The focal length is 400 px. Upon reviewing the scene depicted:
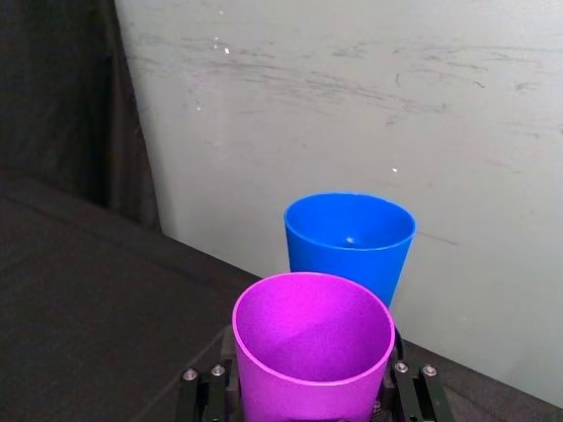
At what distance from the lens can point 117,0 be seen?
31.18 inches

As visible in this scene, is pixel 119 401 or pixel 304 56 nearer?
pixel 119 401

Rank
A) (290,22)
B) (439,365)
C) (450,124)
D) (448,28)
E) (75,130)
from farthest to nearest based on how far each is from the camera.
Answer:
(75,130)
(290,22)
(450,124)
(448,28)
(439,365)

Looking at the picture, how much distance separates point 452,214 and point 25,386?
0.529m

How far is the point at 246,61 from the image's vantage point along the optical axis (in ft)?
2.189

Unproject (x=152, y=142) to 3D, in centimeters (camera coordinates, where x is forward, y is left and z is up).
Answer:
(91.7, 29.8, 15.9)

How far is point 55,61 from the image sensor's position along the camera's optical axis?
2.317 feet

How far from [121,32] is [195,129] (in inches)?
9.50

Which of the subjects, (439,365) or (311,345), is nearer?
(311,345)

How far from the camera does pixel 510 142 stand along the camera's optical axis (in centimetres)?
48.3

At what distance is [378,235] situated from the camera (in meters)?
0.222

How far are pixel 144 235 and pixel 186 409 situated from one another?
0.411 m

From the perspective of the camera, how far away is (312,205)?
21.5cm

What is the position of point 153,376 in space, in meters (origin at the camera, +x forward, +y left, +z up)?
(0.323, 0.105, -0.136)

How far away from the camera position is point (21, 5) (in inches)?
25.37

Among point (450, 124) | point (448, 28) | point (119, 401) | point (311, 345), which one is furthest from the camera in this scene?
point (450, 124)

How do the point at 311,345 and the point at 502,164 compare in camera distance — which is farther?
the point at 502,164

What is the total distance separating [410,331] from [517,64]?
45.2 cm

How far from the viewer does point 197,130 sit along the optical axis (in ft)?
2.658

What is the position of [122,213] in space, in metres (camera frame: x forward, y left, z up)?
(0.904, 0.364, -0.005)

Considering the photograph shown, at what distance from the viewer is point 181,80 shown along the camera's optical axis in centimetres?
78.0

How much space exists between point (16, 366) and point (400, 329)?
582mm

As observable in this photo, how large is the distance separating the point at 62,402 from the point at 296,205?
0.249 m
